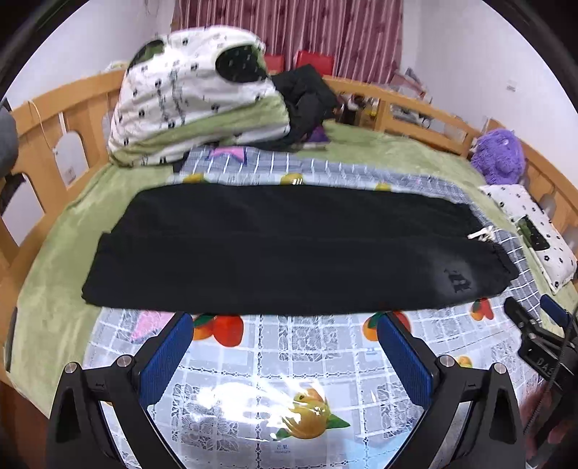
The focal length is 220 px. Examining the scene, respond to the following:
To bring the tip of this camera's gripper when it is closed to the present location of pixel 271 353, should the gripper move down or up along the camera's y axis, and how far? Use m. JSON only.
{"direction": "down", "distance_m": 0.092}

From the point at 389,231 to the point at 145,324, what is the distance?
0.463m

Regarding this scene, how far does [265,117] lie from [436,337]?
670mm

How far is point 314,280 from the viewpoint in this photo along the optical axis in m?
0.323

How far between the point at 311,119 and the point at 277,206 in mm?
410

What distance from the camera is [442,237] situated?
0.395 metres

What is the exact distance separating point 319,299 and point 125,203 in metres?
0.517

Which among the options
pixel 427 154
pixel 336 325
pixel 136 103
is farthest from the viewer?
pixel 427 154

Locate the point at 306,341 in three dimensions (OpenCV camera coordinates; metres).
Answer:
(0.027, 0.117, 0.271)

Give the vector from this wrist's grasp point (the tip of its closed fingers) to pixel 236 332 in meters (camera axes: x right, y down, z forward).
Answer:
(-0.064, 0.072, 0.141)

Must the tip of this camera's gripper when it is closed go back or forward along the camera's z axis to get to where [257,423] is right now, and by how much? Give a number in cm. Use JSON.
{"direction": "forward", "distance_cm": 6.1}

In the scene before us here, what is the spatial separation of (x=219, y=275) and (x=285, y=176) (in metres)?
0.316

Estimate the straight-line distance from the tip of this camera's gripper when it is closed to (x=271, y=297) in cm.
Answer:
17.7

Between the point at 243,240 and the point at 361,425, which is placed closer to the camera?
the point at 361,425

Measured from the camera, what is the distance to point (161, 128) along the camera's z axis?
0.536m

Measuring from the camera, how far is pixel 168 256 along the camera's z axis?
0.326 m

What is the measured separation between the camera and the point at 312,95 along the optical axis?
0.642m

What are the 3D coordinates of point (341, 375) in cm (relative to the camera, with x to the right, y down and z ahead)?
(6.9, 15.3, 23.8)

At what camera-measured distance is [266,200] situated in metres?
0.450

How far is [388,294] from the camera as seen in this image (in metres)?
0.313

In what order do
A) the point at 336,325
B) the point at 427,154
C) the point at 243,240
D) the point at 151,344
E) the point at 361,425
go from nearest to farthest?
the point at 151,344
the point at 361,425
the point at 336,325
the point at 243,240
the point at 427,154

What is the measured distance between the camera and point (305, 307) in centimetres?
30.1

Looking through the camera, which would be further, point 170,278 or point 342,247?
point 342,247

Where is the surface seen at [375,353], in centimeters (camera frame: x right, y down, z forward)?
(12.1, 13.7, 25.9)

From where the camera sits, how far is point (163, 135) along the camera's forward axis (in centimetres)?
54.6

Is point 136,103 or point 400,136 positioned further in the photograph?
point 400,136

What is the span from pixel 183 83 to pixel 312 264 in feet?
2.046
